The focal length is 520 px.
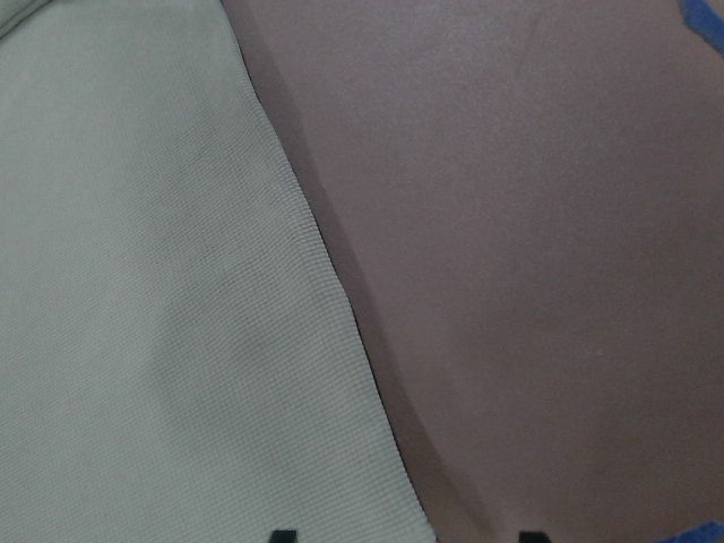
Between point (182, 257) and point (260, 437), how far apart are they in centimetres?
8.9

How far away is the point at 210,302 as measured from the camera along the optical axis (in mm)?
226

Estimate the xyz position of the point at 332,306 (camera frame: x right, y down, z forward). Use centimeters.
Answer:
(-1.2, 1.4, 20.3)

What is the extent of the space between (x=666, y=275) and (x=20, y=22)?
0.375 m

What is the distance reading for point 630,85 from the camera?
0.186 meters

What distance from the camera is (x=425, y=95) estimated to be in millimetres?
213

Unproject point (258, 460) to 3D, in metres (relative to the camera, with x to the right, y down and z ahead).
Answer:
(-0.041, 0.074, 0.204)

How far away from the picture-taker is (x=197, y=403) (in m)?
0.219

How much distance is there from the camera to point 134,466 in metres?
0.225

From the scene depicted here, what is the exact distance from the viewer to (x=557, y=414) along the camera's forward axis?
17.3 centimetres

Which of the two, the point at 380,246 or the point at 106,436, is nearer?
the point at 380,246

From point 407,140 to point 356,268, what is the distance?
56 millimetres

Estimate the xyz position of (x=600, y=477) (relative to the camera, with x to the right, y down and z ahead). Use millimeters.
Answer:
(75, 66, 165)

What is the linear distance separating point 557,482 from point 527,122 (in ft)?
0.416

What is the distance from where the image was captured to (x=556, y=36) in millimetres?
199

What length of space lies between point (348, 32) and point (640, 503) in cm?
21.2

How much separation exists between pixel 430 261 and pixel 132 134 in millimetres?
171

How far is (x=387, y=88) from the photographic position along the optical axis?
0.220 metres

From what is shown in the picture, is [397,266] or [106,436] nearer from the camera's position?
[397,266]

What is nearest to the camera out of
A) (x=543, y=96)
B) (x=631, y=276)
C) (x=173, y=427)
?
(x=631, y=276)

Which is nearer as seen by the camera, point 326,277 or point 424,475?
point 424,475

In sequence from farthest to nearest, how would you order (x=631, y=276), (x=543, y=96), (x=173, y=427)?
(x=173, y=427) > (x=543, y=96) > (x=631, y=276)

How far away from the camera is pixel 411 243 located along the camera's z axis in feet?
0.664
